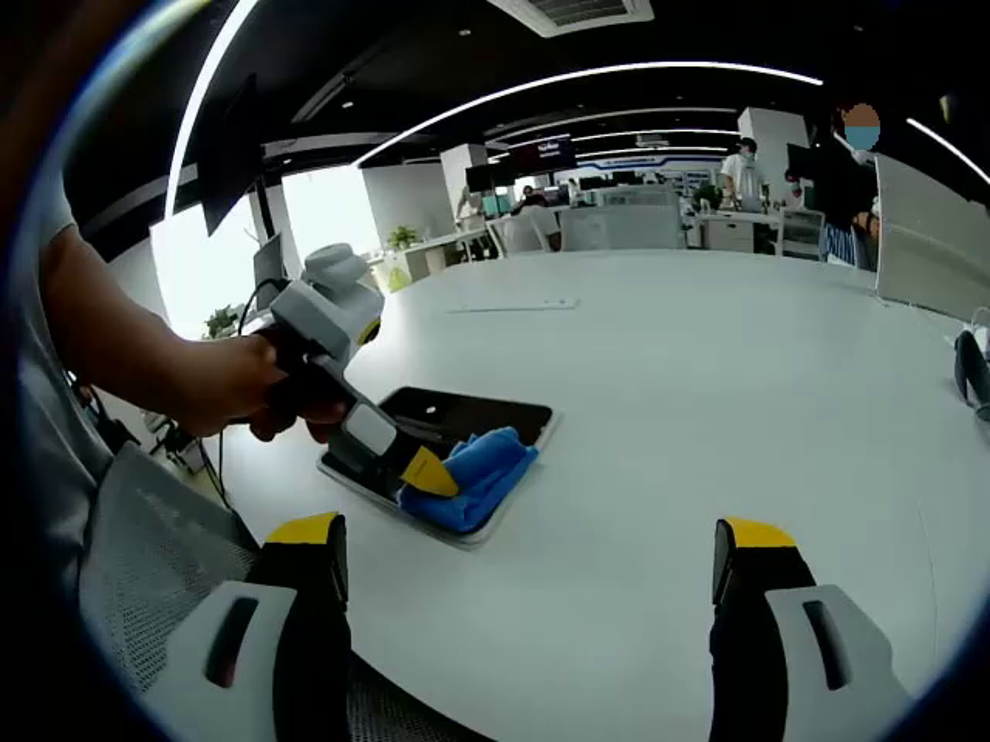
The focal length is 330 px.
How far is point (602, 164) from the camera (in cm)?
490.1
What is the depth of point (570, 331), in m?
0.462
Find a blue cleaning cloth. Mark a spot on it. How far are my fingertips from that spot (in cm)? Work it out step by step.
Where the fingertips would meet: at (535, 509), depth ≈ 12.8 cm
Blue cleaning cloth: at (486, 464), depth ≈ 23.5 cm
Forward = object depth − fingertip depth = 23.5 − 12.8 = 10.7 cm
Right of the fingertips ≈ -2.8 cm
Down from the fingertips ≈ 1.0 cm
Straight-line distance = √(forward² + right² + down²) = √(10.7² + (-2.8)² + 1.0²) = 11.1 cm
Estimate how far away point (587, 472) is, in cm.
23.9
